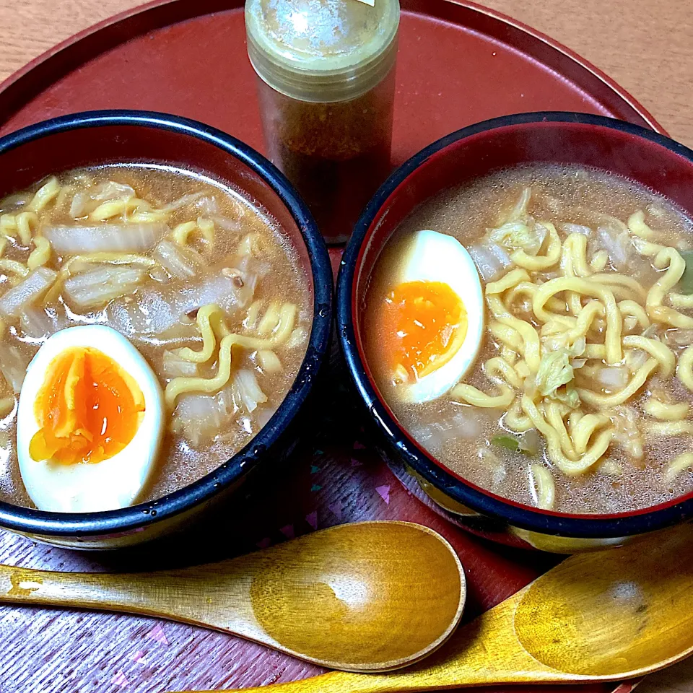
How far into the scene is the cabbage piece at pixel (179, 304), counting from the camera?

About 32.7 cm

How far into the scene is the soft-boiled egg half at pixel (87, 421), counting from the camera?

About 30.8 cm

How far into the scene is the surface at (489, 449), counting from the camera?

About 31.2 cm

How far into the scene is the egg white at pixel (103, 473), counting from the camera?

About 30.2 cm

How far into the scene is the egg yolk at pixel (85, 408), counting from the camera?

About 30.8 cm

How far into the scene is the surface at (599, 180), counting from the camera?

About 34.5 cm

